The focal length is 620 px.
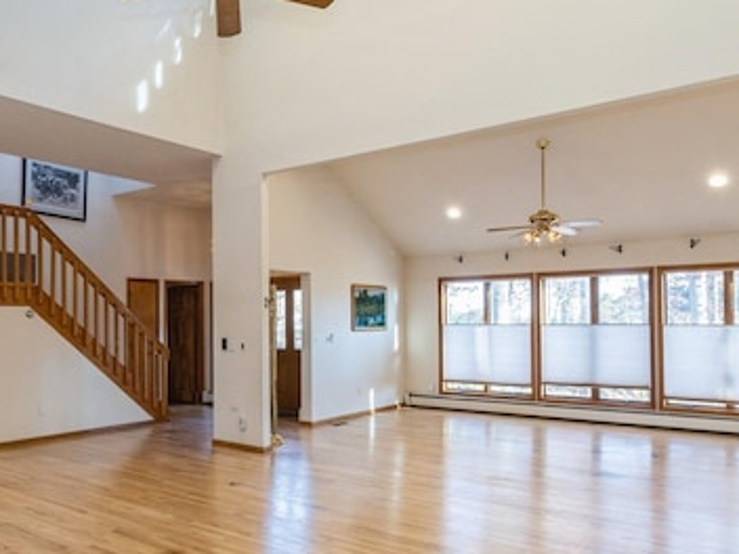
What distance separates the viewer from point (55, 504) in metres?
4.29

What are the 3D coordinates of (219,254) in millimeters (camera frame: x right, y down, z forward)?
(-1699, -241, 6839)

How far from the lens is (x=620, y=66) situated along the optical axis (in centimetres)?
485

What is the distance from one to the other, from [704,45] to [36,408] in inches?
278

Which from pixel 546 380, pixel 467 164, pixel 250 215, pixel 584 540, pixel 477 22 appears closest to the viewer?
pixel 584 540

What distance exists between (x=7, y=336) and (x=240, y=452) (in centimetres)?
298

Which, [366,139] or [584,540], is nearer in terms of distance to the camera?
[584,540]

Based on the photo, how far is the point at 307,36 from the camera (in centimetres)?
637

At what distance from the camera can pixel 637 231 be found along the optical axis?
29.4 feet

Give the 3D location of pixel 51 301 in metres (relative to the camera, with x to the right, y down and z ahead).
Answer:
(-3.88, 0.29, 7.10)

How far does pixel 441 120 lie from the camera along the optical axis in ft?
18.2

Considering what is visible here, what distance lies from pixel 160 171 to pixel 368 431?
4.19 m

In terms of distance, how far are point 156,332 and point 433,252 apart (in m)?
4.74

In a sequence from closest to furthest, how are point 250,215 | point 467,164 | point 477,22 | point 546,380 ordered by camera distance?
1. point 477,22
2. point 250,215
3. point 467,164
4. point 546,380

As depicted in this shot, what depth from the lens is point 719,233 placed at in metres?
8.68

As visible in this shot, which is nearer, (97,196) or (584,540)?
(584,540)

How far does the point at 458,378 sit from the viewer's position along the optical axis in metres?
10.4

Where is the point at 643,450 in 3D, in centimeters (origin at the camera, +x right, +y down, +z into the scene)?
(290, 190, 715)

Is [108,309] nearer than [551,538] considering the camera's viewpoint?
No

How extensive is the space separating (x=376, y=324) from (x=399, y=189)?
7.15 feet

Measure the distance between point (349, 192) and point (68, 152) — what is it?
4110mm

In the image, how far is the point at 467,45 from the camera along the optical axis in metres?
5.46

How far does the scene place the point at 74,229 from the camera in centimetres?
865
